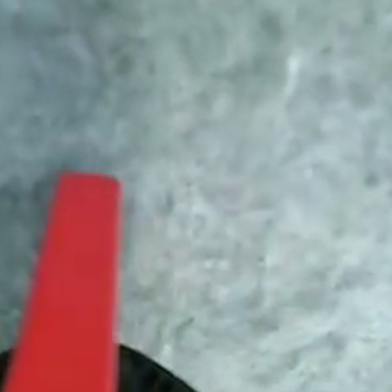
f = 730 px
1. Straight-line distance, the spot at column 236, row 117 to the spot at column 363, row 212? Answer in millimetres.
26
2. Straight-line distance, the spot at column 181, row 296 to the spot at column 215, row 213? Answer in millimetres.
17
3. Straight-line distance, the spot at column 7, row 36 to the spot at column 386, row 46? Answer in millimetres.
49
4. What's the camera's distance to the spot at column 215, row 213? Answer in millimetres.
113
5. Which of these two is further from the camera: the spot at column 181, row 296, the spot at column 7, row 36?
spot at column 181, row 296
